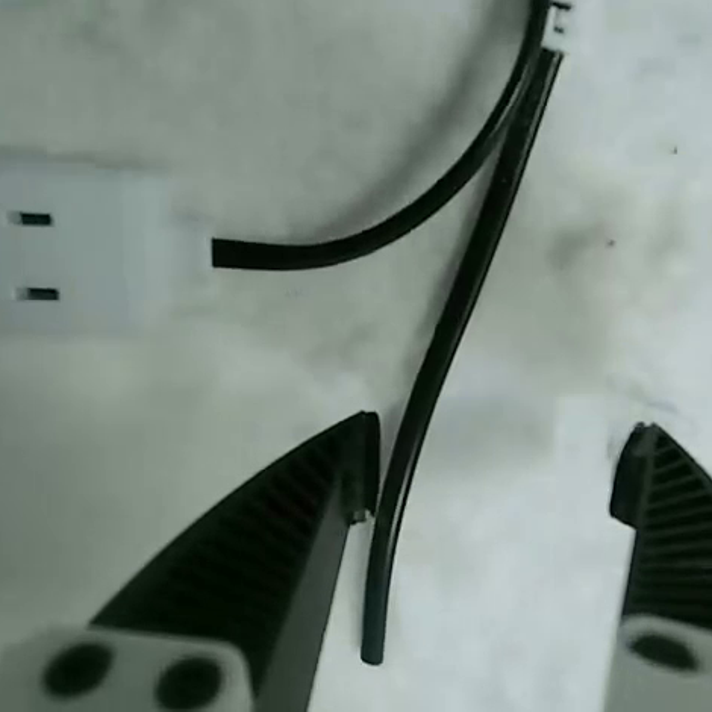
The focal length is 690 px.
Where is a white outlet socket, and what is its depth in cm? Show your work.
Pixel: (44, 246)
Opposite edges: (68, 162), (68, 332)
Size in pixels = 332 - 162 = 170 px
True size ≈ 3.2 cm
Distance = focal length · true size / size in pixels = 690 · 3.2 / 170 = 13.0 cm
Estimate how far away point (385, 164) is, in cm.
13.0
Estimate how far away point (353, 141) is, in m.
0.129
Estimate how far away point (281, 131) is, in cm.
12.8
